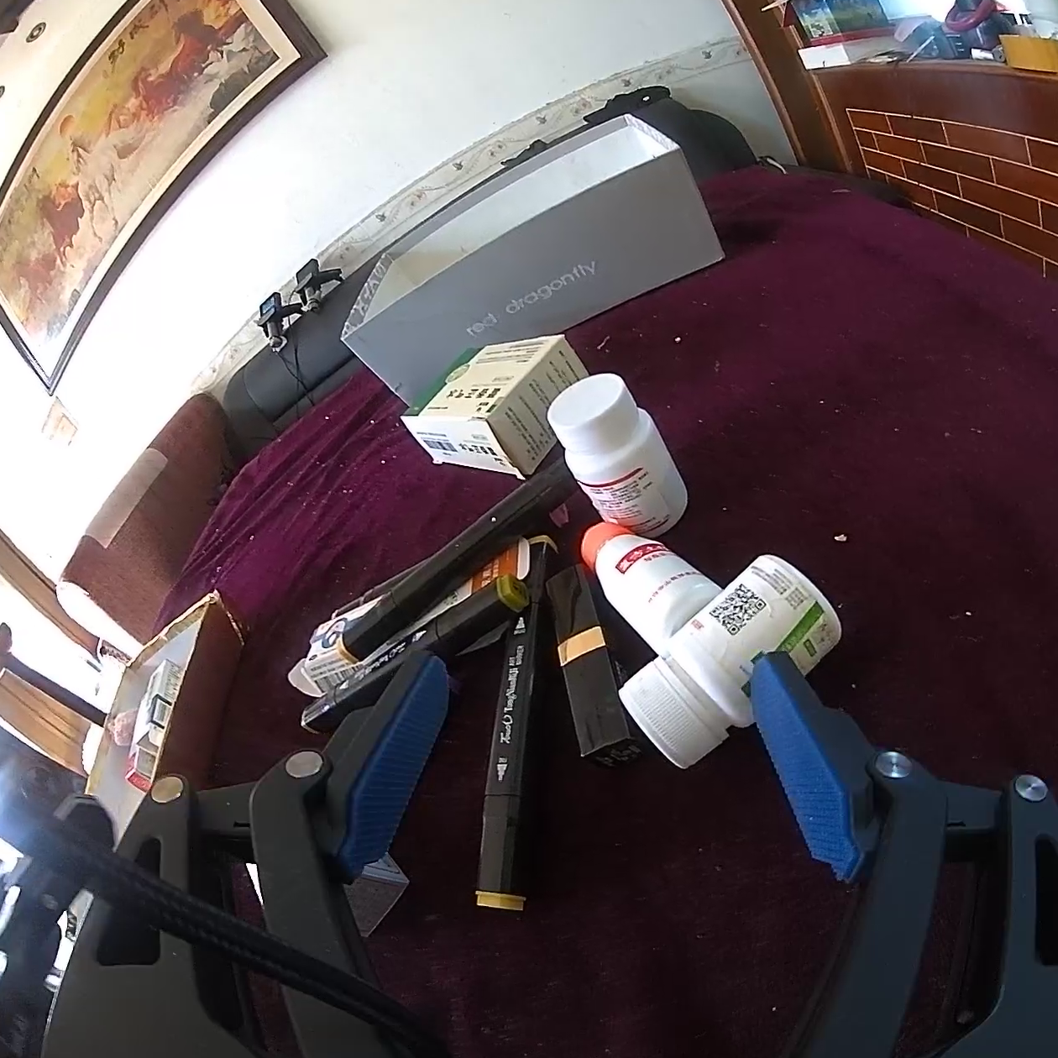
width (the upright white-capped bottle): 3.4 centimetres
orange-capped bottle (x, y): (649, 574)
